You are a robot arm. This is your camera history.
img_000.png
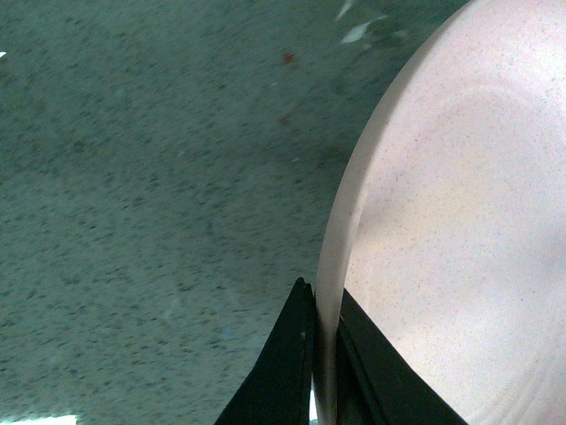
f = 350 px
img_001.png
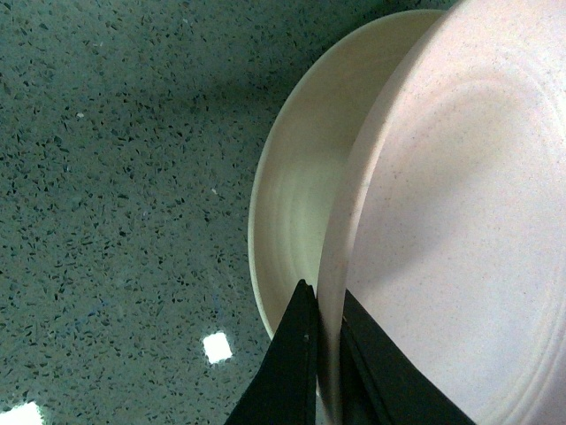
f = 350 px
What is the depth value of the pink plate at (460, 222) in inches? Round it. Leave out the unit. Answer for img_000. 5
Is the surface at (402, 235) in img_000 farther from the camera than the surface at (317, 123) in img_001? No.
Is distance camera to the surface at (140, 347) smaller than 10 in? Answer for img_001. Yes.
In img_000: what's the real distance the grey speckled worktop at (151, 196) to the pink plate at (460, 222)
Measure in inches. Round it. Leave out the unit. 6
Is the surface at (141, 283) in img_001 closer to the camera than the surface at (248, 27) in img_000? Yes.
